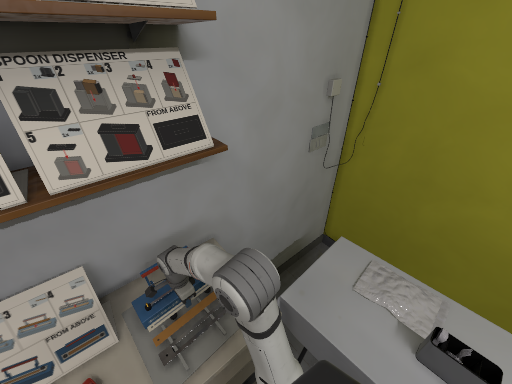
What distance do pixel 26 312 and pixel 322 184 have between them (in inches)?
66.19

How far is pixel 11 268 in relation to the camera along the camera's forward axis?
698 mm

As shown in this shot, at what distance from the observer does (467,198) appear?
1.226 meters

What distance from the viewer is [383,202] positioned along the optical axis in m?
1.611

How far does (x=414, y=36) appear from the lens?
115.1cm

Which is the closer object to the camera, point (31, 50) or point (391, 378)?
point (31, 50)

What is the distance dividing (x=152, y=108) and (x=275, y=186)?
88.6cm

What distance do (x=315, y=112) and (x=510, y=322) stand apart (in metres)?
1.635

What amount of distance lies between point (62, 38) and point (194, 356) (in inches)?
38.97

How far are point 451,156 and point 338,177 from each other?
732 millimetres

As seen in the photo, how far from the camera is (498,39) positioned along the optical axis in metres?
0.947

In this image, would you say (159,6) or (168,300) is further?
(168,300)

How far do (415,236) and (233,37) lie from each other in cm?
160.8

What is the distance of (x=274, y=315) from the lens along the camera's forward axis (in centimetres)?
39.6

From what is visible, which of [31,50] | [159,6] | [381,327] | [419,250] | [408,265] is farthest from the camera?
[408,265]

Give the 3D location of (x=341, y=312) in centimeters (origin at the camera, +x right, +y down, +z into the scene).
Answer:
(36.3, 51.2, 95.6)

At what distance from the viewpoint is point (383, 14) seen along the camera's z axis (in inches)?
47.87

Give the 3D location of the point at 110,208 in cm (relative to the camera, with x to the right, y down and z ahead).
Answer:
(-52.3, 5.9, 81.0)

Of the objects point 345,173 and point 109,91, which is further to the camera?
point 345,173

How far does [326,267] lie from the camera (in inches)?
45.01

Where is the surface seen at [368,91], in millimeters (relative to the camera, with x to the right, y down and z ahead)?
(708, -632, 1417)

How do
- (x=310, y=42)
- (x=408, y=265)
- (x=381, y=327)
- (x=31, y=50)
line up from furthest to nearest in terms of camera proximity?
1. (x=408, y=265)
2. (x=310, y=42)
3. (x=381, y=327)
4. (x=31, y=50)

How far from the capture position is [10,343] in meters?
0.658
